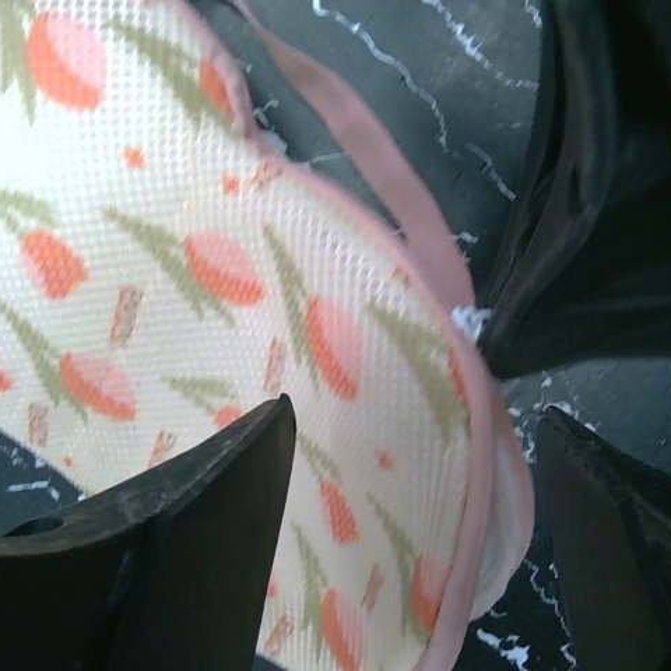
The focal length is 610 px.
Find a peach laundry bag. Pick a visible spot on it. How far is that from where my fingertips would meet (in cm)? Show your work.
Where the fingertips would meet: at (411, 417), depth ≈ 14.9 cm
Peach laundry bag: at (115, 276), depth ≈ 18.8 cm
Ahead = object depth - fingertip depth = 18.8 - 14.9 = 3.9 cm
Right of the fingertips ≈ -9.3 cm
Down from the fingertips ≈ -3.9 cm
Straight-line distance = √(ahead² + right² + down²) = √(3.9² + (-9.3)² + (-3.9)²) = 10.8 cm
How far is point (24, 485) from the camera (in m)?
0.258
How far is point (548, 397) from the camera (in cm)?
25.2
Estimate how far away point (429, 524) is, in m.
0.161
